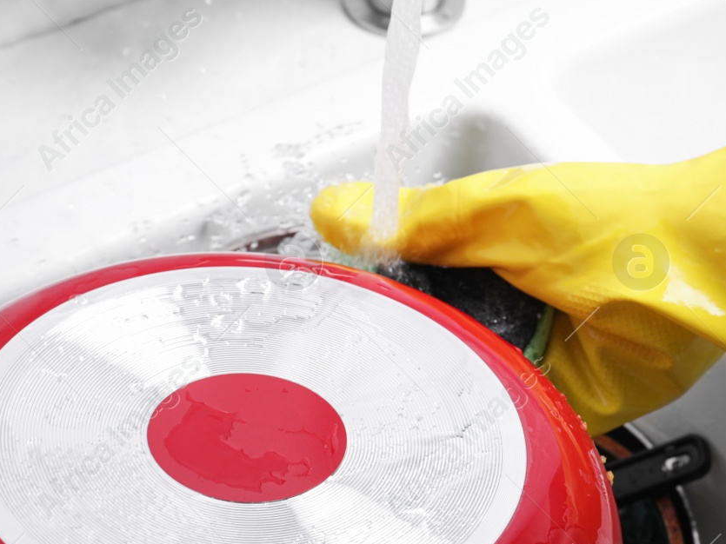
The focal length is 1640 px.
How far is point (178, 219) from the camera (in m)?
0.747
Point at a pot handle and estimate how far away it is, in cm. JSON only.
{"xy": [660, 468], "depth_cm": 72.3}
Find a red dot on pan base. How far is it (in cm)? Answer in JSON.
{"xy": [247, 438], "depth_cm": 52.5}
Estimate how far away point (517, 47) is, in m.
0.845
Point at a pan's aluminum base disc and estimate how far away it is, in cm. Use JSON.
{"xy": [210, 496], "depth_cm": 50.9}
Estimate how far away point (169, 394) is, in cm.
53.3
